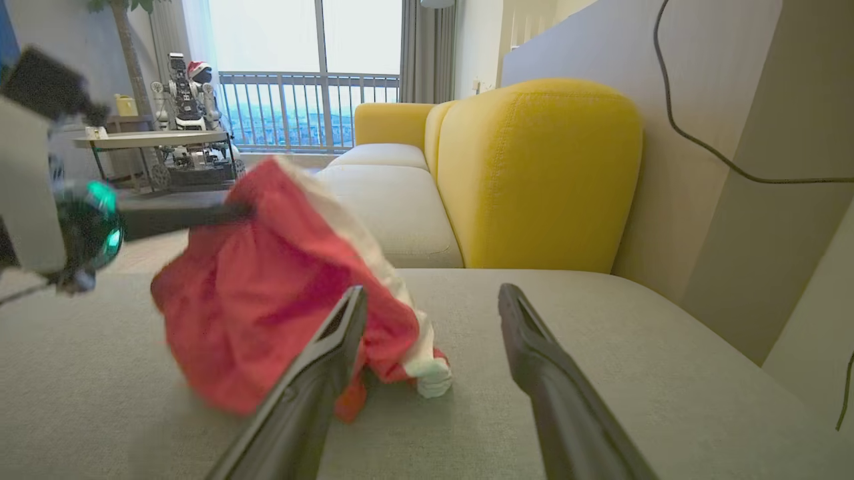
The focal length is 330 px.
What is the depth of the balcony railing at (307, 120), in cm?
358.0
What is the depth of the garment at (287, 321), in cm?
25.9
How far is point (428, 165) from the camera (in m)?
2.017
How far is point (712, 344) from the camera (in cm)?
39.2
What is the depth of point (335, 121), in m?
3.839
